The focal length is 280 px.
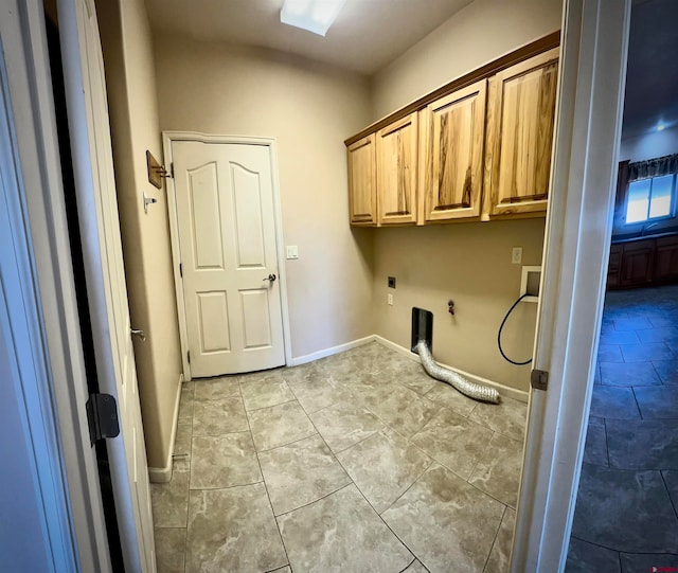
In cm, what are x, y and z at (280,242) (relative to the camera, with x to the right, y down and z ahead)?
(-57, -43, 271)

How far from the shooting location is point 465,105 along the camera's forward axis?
1853mm

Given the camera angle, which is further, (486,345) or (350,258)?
(350,258)

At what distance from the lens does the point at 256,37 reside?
7.67 ft

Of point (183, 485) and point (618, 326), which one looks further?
point (618, 326)

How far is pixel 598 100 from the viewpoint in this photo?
65 centimetres

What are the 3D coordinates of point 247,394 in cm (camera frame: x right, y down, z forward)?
(-80, 94, 243)

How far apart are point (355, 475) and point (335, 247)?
2.10 metres

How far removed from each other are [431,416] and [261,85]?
3.13 metres

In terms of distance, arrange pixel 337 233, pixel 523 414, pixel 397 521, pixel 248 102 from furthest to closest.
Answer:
pixel 337 233 → pixel 248 102 → pixel 523 414 → pixel 397 521

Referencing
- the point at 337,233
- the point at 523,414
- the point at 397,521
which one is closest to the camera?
the point at 397,521

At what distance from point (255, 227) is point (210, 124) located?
0.93 metres

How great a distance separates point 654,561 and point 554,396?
1020 millimetres

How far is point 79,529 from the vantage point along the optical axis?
1.59 feet

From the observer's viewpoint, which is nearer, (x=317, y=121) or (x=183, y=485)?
(x=183, y=485)

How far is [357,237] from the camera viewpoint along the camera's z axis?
10.4 feet

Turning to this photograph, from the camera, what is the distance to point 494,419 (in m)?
1.99

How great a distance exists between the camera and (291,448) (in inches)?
70.7

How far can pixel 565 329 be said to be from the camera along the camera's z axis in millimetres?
726

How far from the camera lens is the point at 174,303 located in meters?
2.46

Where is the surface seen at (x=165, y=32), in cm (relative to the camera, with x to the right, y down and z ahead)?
(-136, -199, 220)

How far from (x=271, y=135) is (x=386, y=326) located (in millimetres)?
2330

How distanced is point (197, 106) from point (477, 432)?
3.31m
